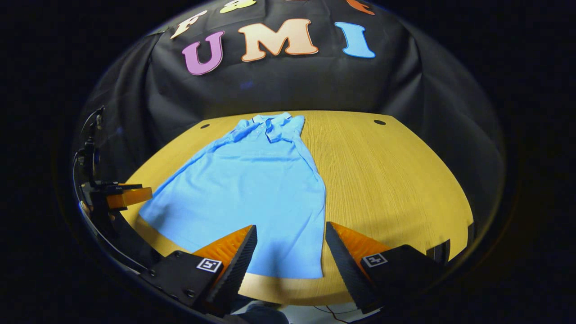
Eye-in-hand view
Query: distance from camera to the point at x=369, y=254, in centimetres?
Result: 7.1 cm
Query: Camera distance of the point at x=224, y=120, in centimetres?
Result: 67.2 cm
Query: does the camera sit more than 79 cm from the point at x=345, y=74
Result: no
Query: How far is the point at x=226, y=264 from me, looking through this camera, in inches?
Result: 2.6 in
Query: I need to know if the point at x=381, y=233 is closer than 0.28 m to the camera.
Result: yes
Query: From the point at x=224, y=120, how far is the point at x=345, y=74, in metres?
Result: 0.663 m
